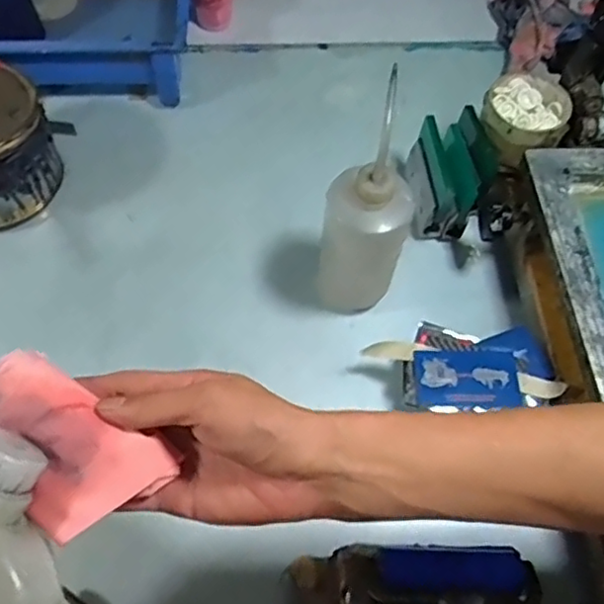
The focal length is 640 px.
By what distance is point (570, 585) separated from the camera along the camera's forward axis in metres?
0.502

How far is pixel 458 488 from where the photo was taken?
1.171 ft

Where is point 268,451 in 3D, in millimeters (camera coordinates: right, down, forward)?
(-18, 80, 351)

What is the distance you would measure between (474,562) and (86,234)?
481 millimetres

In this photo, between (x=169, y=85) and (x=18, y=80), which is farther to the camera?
(x=169, y=85)

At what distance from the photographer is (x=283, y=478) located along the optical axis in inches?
14.24

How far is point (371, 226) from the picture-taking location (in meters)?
0.512

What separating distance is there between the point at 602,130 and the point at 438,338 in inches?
9.94

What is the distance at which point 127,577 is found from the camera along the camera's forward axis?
1.700 feet

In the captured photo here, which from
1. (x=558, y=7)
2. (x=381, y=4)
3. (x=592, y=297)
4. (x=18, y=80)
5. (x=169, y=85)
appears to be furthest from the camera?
(x=381, y=4)

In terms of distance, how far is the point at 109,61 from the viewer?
2.297 feet

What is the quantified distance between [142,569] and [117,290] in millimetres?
271

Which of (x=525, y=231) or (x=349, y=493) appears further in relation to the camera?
(x=525, y=231)

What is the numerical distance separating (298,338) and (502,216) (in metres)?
0.227

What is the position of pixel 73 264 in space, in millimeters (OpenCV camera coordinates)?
(-236, -40, 664)

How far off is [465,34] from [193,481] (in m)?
0.799

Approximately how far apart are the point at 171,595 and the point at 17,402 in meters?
0.234

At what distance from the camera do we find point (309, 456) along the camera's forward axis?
0.354m

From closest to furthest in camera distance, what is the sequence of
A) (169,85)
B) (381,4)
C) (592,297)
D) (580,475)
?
(580,475), (592,297), (169,85), (381,4)

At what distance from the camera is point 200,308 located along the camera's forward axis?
25.63 inches

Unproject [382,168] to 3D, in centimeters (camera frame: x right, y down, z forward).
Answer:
(6.2, -10.4, 48.6)

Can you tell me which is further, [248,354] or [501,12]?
[501,12]

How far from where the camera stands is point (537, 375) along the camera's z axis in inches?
21.53
